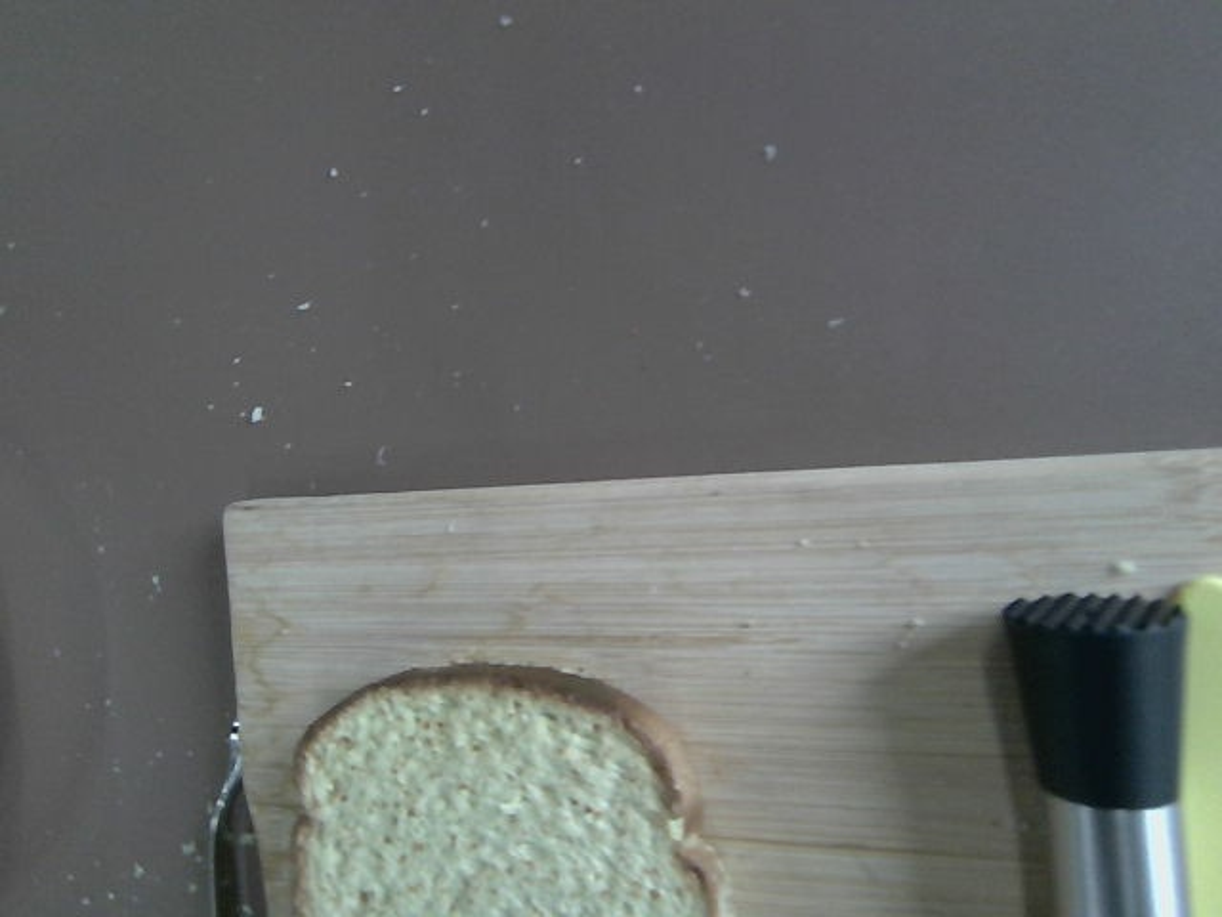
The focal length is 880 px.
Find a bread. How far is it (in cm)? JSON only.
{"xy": [468, 791], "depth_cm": 21.1}
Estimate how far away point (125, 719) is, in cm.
28.6
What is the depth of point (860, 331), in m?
0.22
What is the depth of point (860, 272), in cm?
22.0
